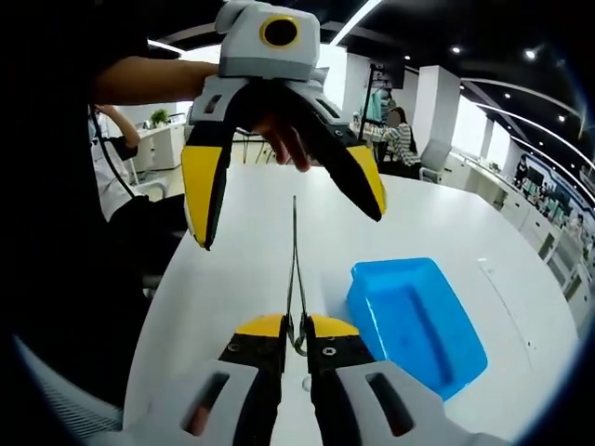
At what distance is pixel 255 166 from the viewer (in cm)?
58.1

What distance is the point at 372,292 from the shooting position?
0.22m

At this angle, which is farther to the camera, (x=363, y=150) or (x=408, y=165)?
(x=408, y=165)

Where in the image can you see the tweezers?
(295, 261)

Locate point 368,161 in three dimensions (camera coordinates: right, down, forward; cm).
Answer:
(4.5, -4.2, 11.5)

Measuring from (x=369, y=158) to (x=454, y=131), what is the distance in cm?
482.2

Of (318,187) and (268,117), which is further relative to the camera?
(318,187)

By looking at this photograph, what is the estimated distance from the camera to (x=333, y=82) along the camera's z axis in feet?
10.48

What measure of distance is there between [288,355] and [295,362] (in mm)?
10

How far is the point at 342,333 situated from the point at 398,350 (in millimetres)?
145

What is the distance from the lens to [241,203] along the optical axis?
0.39 m

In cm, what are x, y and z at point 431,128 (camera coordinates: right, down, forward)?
(263.5, -194.8, 286.2)

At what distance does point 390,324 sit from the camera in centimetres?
19.0

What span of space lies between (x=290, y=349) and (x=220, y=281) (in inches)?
4.78

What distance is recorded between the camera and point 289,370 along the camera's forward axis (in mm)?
149

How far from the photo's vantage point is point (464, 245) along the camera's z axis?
13.02 inches

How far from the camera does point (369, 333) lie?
153 millimetres

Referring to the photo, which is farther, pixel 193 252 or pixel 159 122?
pixel 159 122
